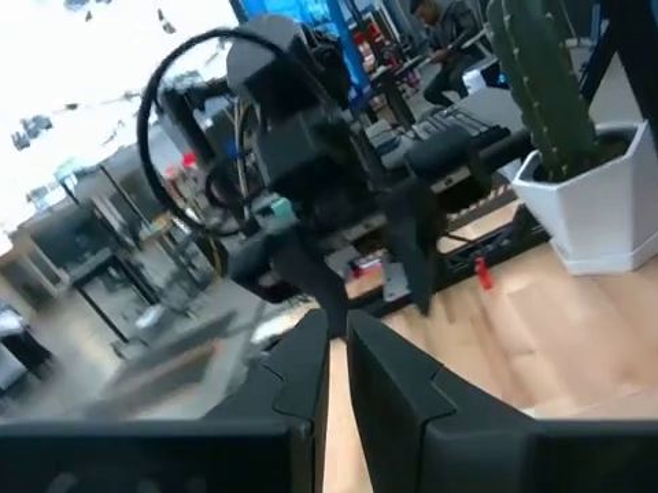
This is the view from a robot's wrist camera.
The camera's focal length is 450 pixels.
Depth-wise, the point at <551, 77> or the point at <89, 455>: which comes first? Answer: The point at <89, 455>
Depth-wise, the point at <277, 130> or the point at <326, 252>: which comes first? Answer: The point at <277, 130>
Depth-wise, the point at <340, 129> or the cactus near <547, 82>: which comes first? Answer: The point at <340, 129>
Depth-wise, the point at <480, 422> or the point at <302, 173>: which comes first? Answer: The point at <480, 422>
The point at <340, 129> to the cactus near <547, 82>, how far? No need to be exact. Answer: 32 centimeters
